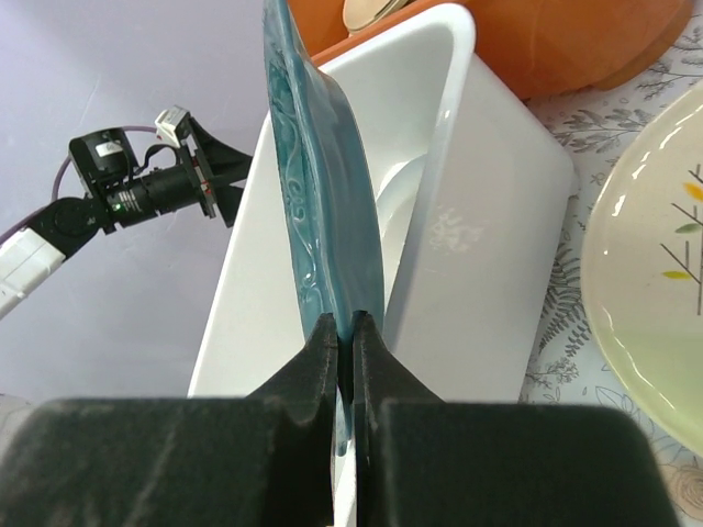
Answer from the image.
Prompt: Depth order question: does pixel <411, 109> come after pixel <245, 316> going away from the camera? True or false?
Response: false

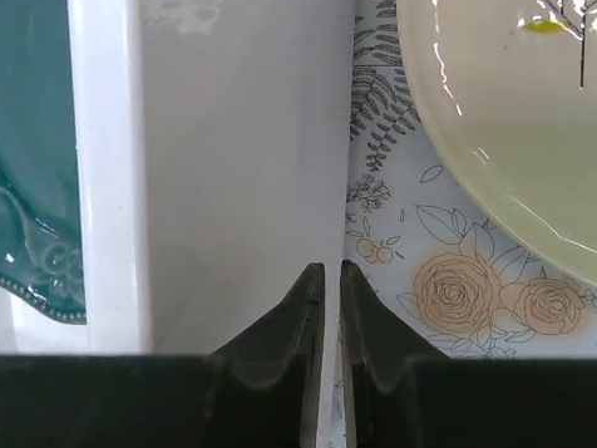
Prompt: Depth order question: does pixel <383, 346> come after pixel <18, 98> going away from the camera? True or false?
Response: false

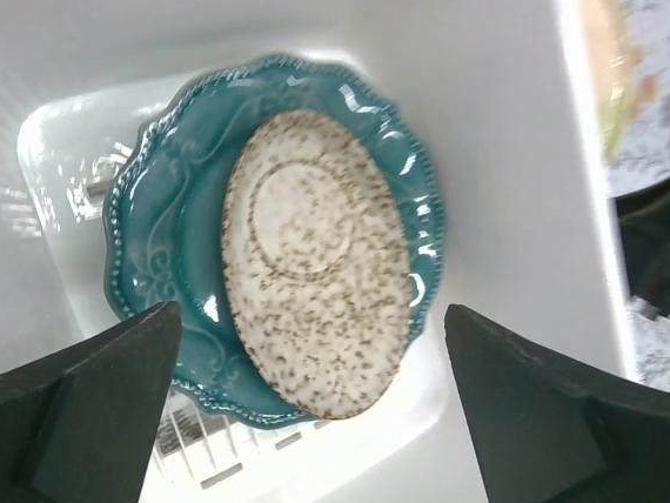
Prompt: Depth order question: does pixel <13, 66> come after pixel <401, 427> going away from the camera? True or false?
Response: false

